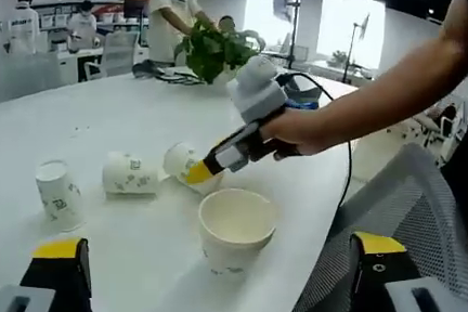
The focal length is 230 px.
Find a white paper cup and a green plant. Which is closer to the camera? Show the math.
White paper cup: pixel (236, 217), depth ≈ 22.8 cm
Green plant: pixel (211, 51), depth ≈ 80.4 cm
Comparison: 22.8 < 80.4
Closer: white paper cup
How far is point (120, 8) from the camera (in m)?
4.80
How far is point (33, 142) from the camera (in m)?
0.44
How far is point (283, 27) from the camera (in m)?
5.09
